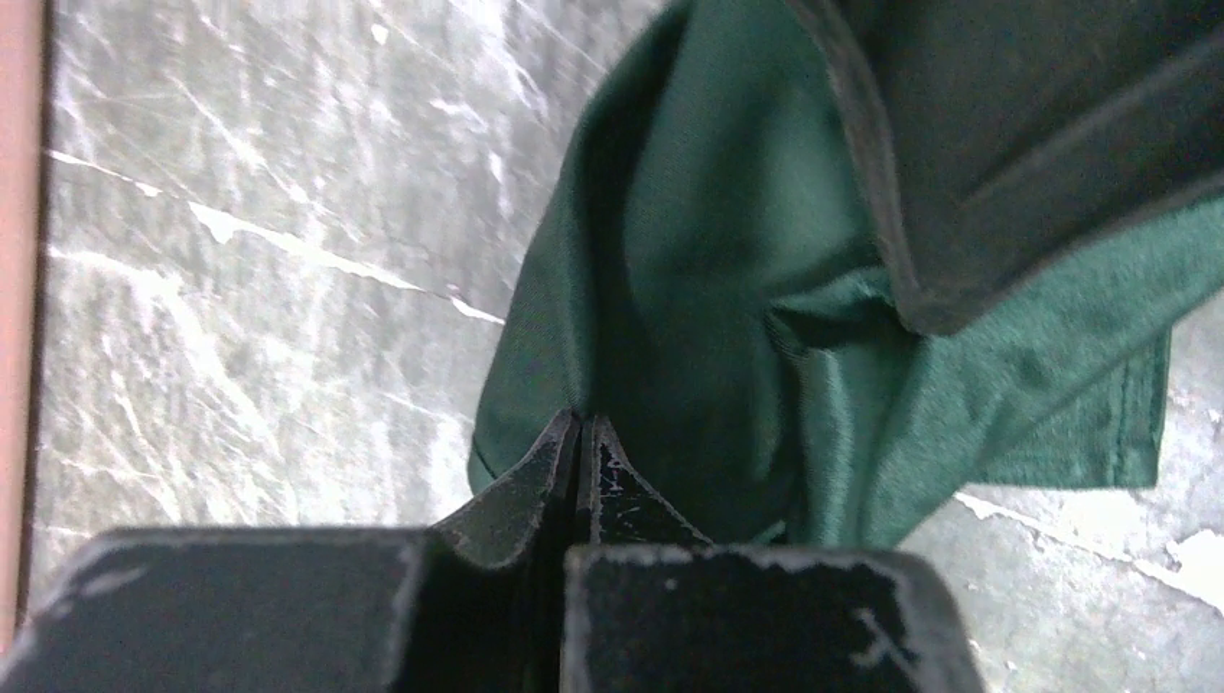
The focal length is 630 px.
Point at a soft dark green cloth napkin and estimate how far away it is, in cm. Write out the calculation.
Location: (809, 422)
Endpoints: (546, 216), (1159, 430)
Size in pixels = sqrt((1159 - 546)^2 + (430 - 216)^2) = 649 px
Actual size: about 13.9 cm
Distance = focal length * actual size / size in pixels = 630 * 13.9 / 649 = 13.5 cm
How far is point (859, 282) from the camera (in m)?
0.136
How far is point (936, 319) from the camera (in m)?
0.118
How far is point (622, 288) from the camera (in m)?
0.152
